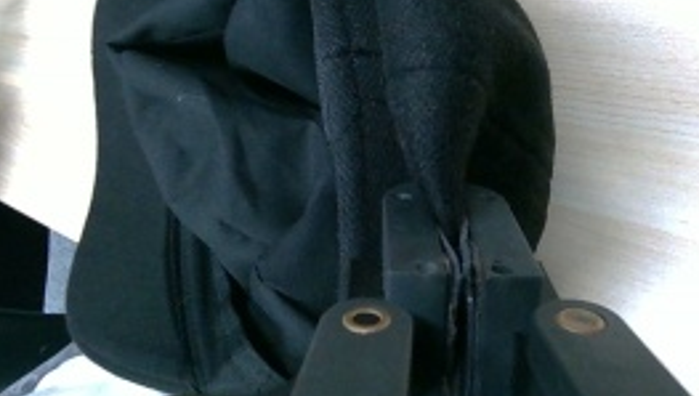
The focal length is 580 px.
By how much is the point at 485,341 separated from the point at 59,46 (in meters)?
0.416

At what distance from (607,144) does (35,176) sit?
0.415 meters

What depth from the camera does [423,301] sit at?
8.1 centimetres

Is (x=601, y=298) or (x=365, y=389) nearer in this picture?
(x=365, y=389)

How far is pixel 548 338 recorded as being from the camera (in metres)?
0.067

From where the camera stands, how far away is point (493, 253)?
82 millimetres

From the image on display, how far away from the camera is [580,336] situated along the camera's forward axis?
0.067 metres

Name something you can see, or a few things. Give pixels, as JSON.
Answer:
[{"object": "black cap", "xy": [280, 126]}]

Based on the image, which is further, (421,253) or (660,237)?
(660,237)

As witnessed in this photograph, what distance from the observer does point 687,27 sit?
6.79 inches

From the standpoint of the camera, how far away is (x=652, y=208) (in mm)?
185

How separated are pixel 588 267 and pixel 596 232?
0.013 m

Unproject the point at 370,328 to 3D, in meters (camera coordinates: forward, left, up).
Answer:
(0.073, -0.003, -0.016)

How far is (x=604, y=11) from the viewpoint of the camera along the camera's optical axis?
0.187 m

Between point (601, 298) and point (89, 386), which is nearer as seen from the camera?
point (601, 298)

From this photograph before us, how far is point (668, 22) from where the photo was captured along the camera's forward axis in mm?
176

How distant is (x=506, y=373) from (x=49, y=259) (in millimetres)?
1703

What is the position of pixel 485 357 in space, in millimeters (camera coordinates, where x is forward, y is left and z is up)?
(80, -19, -22)
